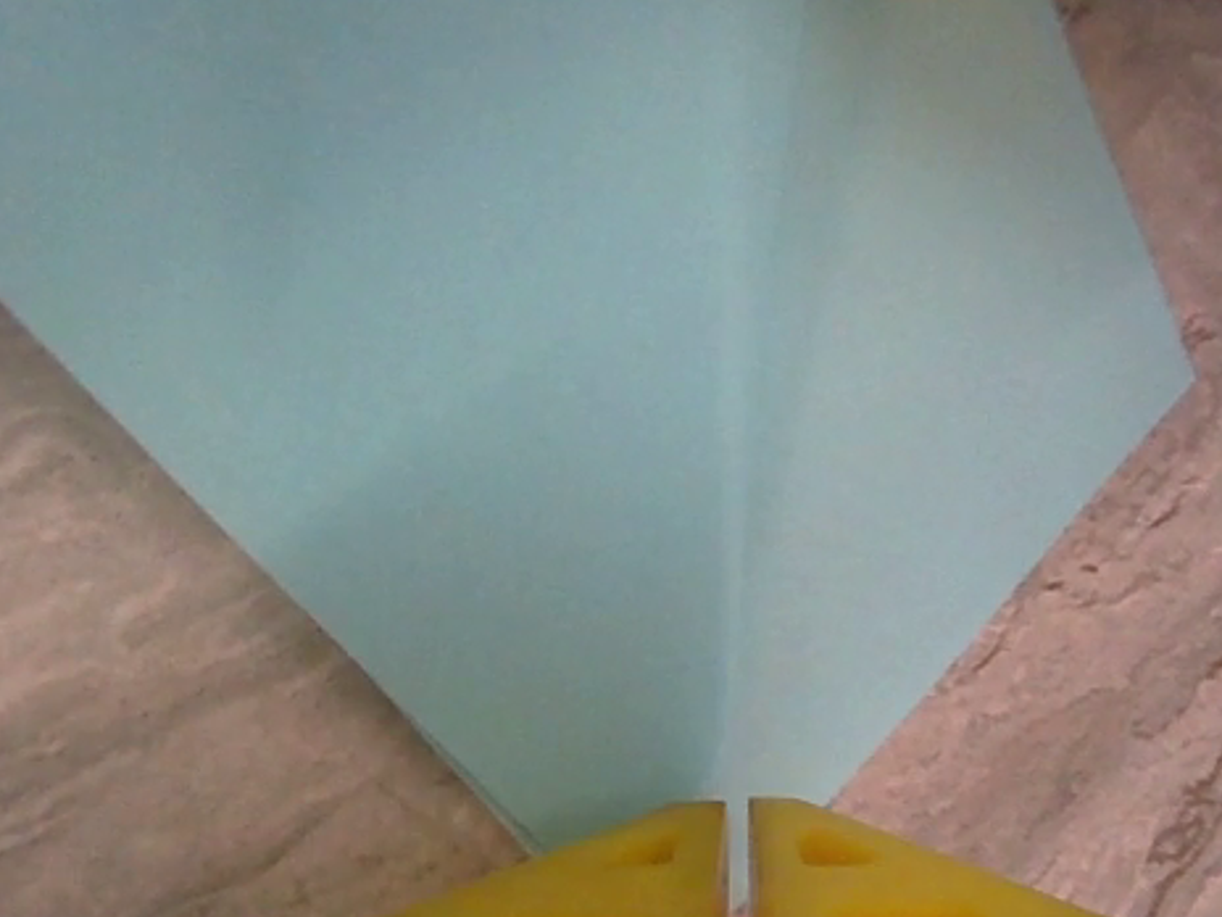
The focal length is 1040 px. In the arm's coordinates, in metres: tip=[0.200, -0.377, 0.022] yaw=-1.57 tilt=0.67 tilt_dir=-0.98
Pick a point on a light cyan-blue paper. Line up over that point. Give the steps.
Light cyan-blue paper: pixel (604, 249)
Spot straight below the gripper: (689, 826)
Gap right in the picture ≈ -0.008 m
Gap up in the picture ≈ 0.054 m
Picture right, in the arm's axes = (cos(yaw), sin(yaw)) = (cos(-1.57), sin(-1.57)) = (0.001, -1.000)
Picture up, in the arm's axes = (-sin(yaw), cos(yaw)) = (1.000, 0.001)
Move = gap right × picture right + gap up × picture up = -0.008 × (0.001, -1.000) + 0.054 × (1.000, 0.001) = (0.054, 0.008) m
New position = tip + move = (0.200, -0.377) + (0.054, 0.008) = (0.254, -0.369) m
Length of the move = √(0.054² + 0.008²) = 0.055 m
Already lined up (within 0.02 m)? 0.055 ≥ 0.02, so no
